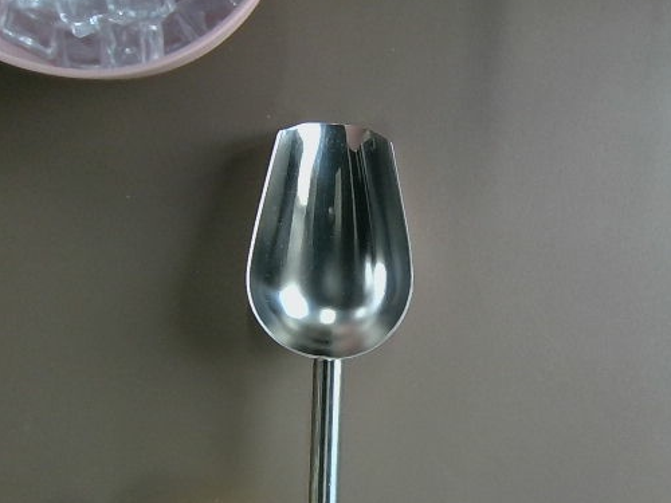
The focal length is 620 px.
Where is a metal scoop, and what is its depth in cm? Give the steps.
Pixel: (329, 263)
Edge pixels: (258, 320), (400, 320)
Span in pixels = 400 − 258 = 142 px
Physical span ≈ 8.3 cm
Distance from the camera = focal length × physical span ÷ span in pixels = 620 × 8.3 ÷ 142 = 36.2 cm
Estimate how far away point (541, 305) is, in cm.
43.0
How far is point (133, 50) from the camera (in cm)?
30.7
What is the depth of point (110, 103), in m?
0.376
